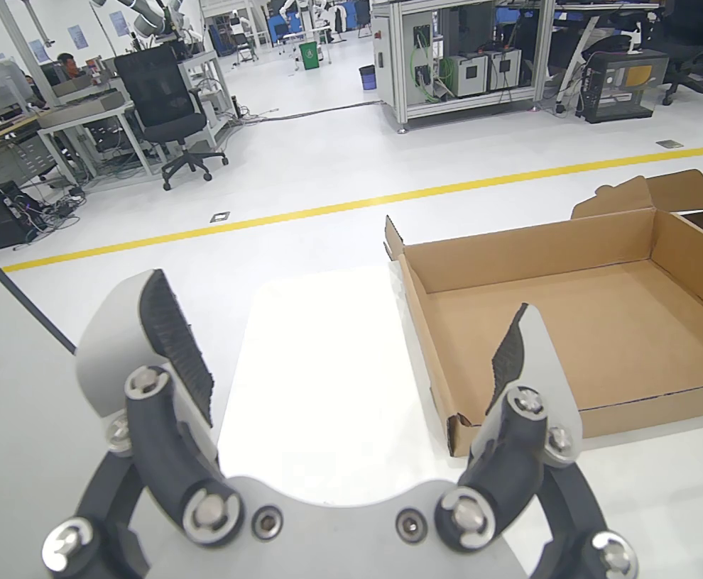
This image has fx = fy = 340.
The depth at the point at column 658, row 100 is 2.78 metres.
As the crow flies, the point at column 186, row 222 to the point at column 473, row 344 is 2.44 metres.
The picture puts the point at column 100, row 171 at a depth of 3.52 metres.
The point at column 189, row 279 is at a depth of 1.81 metres.
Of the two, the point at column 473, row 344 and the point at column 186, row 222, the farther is the point at column 186, row 222.
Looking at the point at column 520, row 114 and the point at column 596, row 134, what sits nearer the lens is the point at column 596, row 134.
